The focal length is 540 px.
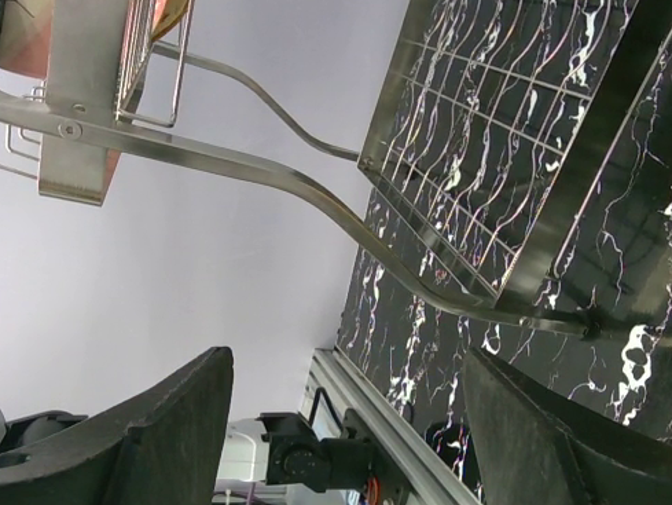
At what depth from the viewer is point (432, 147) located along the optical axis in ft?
2.23

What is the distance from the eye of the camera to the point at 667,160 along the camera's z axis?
358 millimetres

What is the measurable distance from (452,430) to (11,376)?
2.253ft

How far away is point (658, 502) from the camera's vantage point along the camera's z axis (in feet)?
0.17

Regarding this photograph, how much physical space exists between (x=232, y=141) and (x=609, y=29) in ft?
1.86

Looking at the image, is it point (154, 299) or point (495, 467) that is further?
point (154, 299)

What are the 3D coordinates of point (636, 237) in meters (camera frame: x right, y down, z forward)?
(0.211, -0.011, 0.370)

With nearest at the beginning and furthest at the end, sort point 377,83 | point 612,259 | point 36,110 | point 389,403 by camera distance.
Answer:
1. point 36,110
2. point 612,259
3. point 389,403
4. point 377,83

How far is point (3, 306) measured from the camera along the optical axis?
0.81m

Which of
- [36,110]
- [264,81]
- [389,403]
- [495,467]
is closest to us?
[495,467]

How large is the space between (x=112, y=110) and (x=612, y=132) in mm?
296

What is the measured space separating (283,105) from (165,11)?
0.38m

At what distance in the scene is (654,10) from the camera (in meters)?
0.31

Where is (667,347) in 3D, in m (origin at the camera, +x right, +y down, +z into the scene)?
(0.211, 0.060, 0.331)

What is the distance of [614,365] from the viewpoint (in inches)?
14.40

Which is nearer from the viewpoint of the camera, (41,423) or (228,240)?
(41,423)

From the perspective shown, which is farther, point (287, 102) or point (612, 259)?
point (287, 102)

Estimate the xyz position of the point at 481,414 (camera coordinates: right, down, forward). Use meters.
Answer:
(0.035, 0.039, 0.125)

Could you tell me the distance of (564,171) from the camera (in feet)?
1.13

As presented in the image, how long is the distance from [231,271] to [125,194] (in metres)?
0.20

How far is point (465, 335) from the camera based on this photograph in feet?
1.78

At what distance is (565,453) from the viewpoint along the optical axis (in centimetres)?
7.6

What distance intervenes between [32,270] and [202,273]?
9.67 inches
